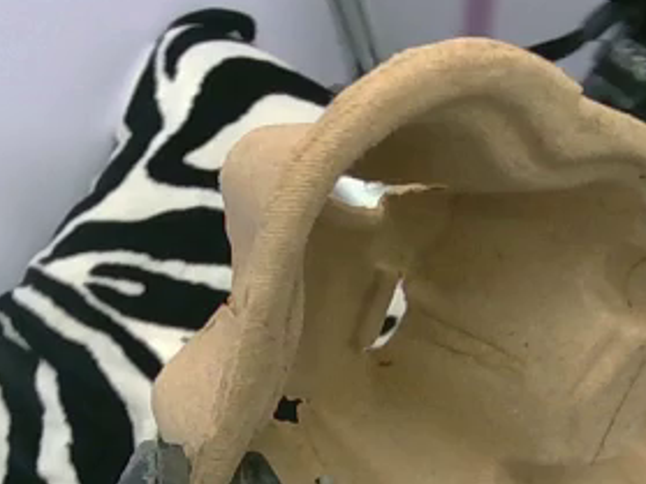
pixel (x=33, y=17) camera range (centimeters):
74.0
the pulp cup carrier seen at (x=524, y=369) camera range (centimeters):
18.9
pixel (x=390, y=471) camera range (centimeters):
18.9
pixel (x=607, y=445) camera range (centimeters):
18.6
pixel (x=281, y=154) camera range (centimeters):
13.1
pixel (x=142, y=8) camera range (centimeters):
83.5
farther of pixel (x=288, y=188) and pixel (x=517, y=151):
pixel (x=517, y=151)
